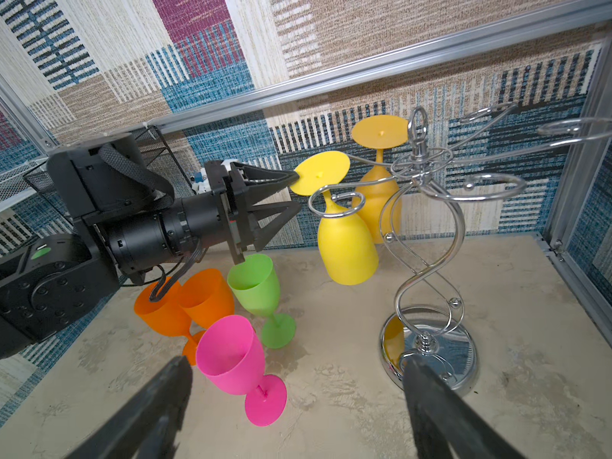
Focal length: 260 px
[request] What's the distance to the surface at column 139, row 271 from the camera position in meters? Number only.
[reply] 0.260
[request] What's the distance to the surface at column 322, row 283 from the camera position in meters? Number only.
[reply] 0.614
[request] What's the distance to the surface at column 61, row 251 from the camera position in meters? Number only.
[reply] 0.215
[request] What's the distance to the surface at column 71, row 319 from the camera position in meters? Number only.
[reply] 0.217
[request] What's the distance to the surface at column 128, row 82 from the camera position in meters? Number only.
[reply] 0.548
[request] What's the distance to the surface at column 30, row 116 from the camera position in meters? Number only.
[reply] 0.641
[request] Say how far the surface at column 322, row 283 is from the surface at column 18, row 207. Measure in meters. Number only.
[reply] 0.802
[request] How far does the surface at column 18, row 207 lie from the point of view of this shot in meters? Number only.
[reply] 0.635
